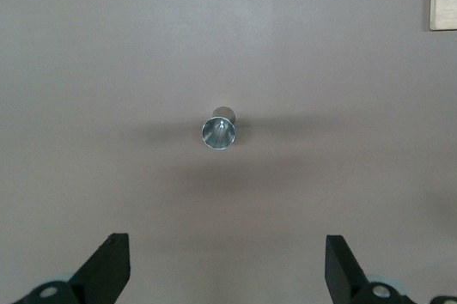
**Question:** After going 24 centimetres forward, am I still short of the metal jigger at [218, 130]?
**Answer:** yes

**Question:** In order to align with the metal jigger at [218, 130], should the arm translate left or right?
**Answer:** left

